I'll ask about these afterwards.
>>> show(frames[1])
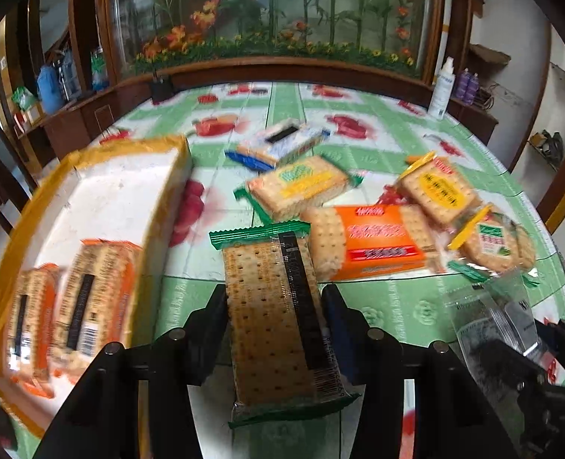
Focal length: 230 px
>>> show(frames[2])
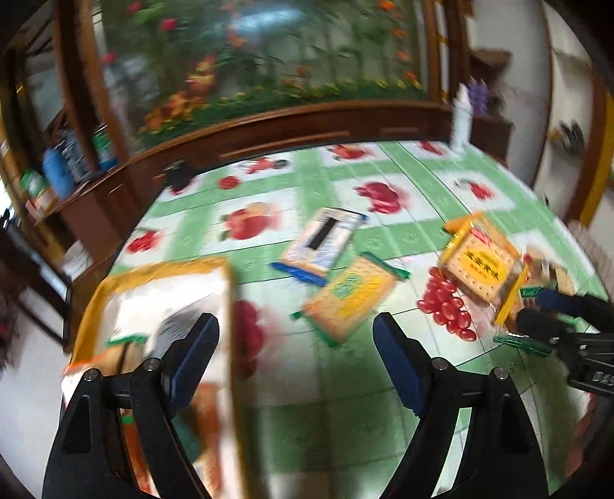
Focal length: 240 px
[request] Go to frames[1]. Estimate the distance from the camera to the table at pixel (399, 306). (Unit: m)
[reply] 0.142m
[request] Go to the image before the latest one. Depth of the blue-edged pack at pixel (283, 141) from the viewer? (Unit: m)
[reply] 0.240m
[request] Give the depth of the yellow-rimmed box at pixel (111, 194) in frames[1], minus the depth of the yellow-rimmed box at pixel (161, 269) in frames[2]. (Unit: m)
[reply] -0.034m
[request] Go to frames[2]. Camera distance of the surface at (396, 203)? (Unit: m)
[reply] 0.323m
